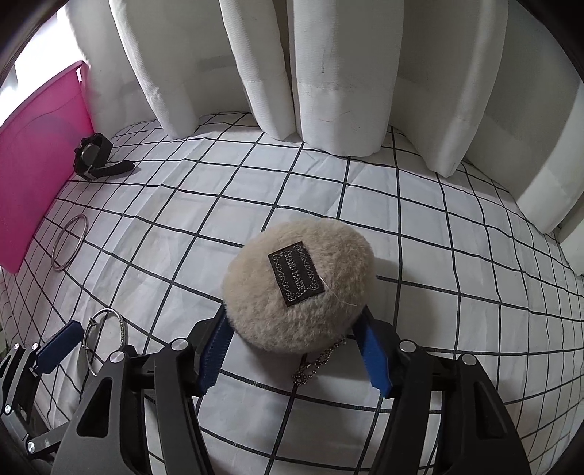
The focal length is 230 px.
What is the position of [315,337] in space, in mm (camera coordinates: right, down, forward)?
(9, 35, 83)

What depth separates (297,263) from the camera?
0.299ft

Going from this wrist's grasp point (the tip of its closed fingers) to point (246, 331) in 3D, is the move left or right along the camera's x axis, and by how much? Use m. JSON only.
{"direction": "left", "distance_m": 0.020}

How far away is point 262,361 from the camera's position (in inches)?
4.20

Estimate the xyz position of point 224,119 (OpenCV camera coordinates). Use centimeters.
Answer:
(-8.7, -16.6, 24.4)

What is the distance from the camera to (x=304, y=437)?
0.276 feet

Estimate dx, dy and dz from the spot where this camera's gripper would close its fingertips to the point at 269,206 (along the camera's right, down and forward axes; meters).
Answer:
(-0.018, -0.068, 0.033)

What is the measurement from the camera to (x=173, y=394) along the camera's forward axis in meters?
0.05

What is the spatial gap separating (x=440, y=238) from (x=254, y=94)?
200mm

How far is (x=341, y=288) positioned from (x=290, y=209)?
0.287 feet

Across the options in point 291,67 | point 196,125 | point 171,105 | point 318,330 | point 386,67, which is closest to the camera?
point 318,330

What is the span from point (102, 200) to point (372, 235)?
0.907ft

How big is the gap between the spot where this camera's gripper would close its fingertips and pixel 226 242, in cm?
6.4

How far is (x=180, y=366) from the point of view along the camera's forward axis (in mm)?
64

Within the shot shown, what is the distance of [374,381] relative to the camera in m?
0.07

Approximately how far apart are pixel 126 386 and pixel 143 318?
80mm

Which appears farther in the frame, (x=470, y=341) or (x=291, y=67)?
(x=291, y=67)

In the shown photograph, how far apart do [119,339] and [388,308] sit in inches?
6.90

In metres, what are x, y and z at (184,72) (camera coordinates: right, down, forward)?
(-0.125, -0.204, 0.176)

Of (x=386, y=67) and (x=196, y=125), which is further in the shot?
(x=196, y=125)

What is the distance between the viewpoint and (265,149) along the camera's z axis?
20.1 cm

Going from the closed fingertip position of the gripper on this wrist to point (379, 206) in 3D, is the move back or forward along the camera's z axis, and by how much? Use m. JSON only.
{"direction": "forward", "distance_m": 0.031}

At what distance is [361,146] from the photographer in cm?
17.7

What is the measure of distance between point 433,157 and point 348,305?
0.603 feet

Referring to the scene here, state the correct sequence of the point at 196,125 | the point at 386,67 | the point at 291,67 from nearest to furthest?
the point at 386,67, the point at 291,67, the point at 196,125

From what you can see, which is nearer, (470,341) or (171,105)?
(470,341)

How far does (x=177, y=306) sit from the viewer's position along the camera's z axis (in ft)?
0.41
